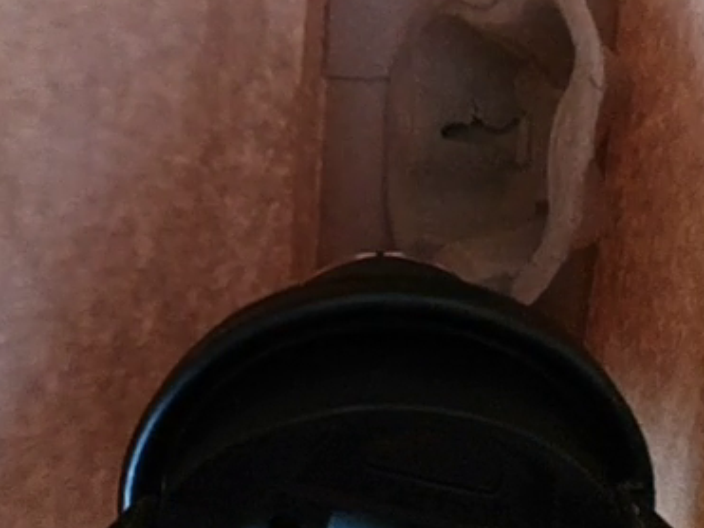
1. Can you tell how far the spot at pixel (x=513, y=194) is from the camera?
Around 0.232 m.
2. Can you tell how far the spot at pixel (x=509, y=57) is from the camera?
Around 0.220 m.
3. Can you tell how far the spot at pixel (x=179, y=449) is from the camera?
Around 0.089 m.
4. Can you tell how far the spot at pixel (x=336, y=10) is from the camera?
Around 0.247 m.
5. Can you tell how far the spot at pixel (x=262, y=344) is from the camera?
Around 0.091 m.
